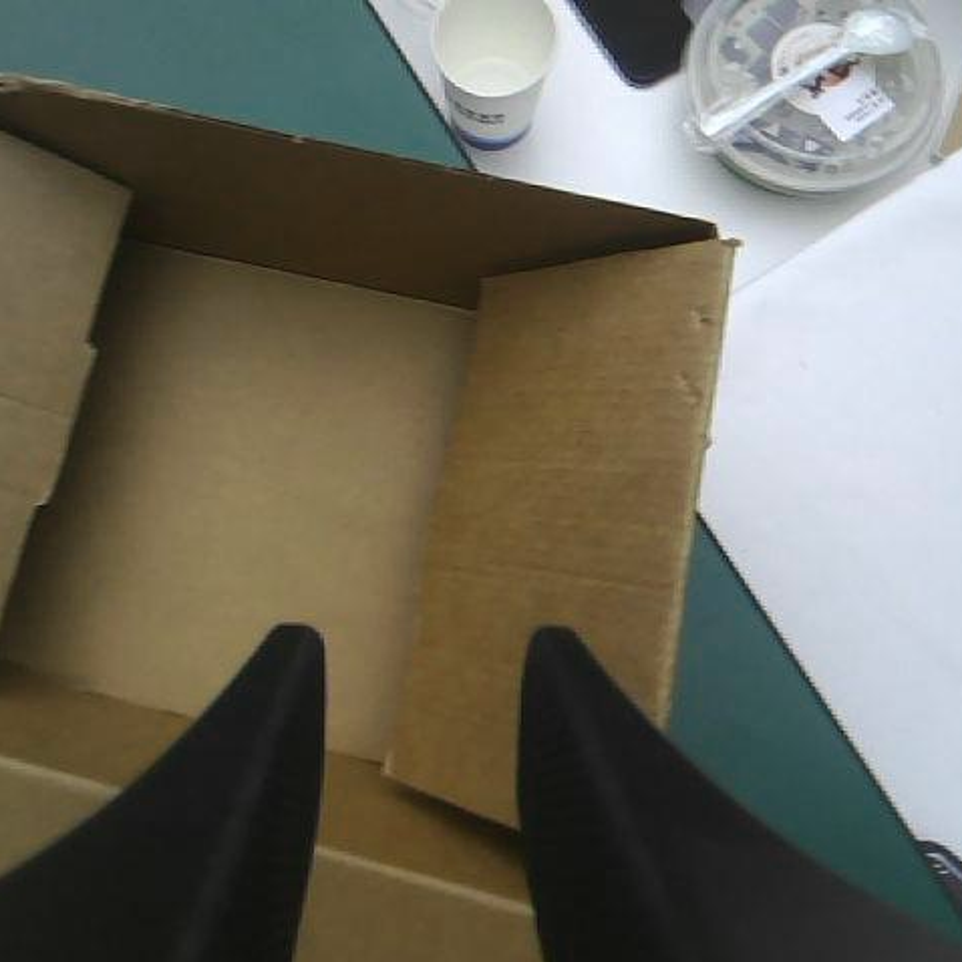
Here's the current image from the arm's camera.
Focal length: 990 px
<question>How far is the paper cup beyond where the jaws currently end, along the gripper axis?</question>
<answer>Roughly 17.1 inches ahead of the tips.</answer>
<question>The paper cup relative to the end effector axis, up/down, as seen from the wrist camera?</question>
<answer>Offset is 2.9 inches up.</answer>
<question>Which direction and how far sideways to align the fingertips with the paper cup?</question>
<answer>About 1.6 inches to the right, I think.</answer>
